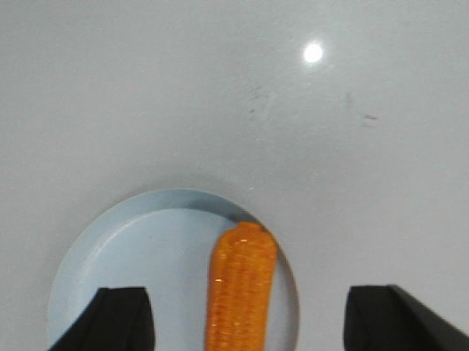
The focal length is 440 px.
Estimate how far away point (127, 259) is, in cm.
33.5
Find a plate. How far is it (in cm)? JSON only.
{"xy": [153, 243], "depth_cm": 33.4}
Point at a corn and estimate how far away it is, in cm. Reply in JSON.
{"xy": [243, 257], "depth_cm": 28.2}
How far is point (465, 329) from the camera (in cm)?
30.9
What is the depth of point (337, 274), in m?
0.32
